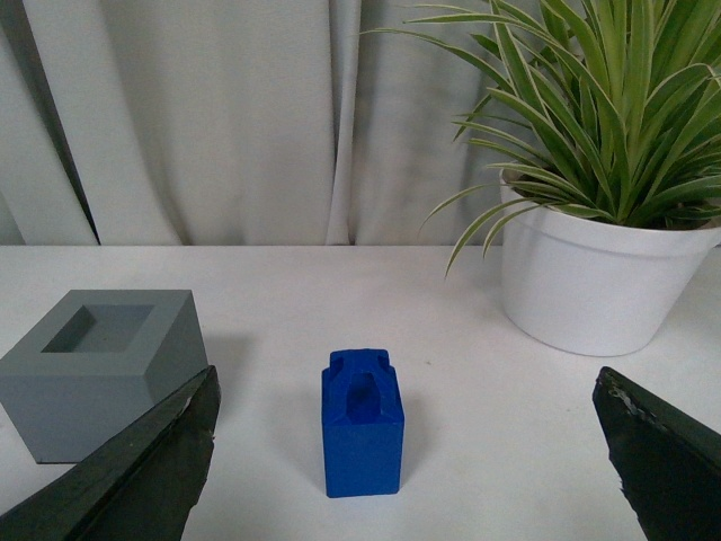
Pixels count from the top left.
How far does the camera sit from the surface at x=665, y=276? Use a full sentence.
The surface at x=665, y=276 lies at roughly 34.1 centimeters from the camera.
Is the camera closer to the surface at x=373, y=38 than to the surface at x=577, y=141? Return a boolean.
False
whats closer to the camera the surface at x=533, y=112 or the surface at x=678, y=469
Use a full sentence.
Looking at the surface at x=533, y=112 and the surface at x=678, y=469, the camera sits closer to the surface at x=678, y=469.
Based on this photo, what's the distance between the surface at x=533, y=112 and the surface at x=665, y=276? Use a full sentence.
As the crow flies, the surface at x=533, y=112 to the surface at x=665, y=276 is 16.2 centimeters.
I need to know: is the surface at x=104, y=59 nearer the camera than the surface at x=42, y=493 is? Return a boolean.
False
